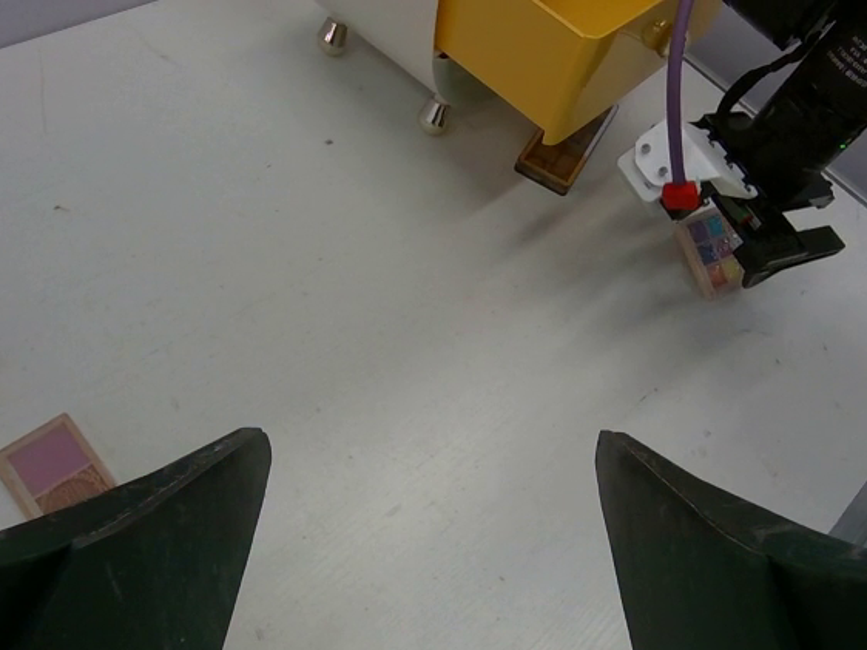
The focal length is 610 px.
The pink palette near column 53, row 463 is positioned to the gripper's left.
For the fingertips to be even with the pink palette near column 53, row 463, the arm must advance 10 centimeters.
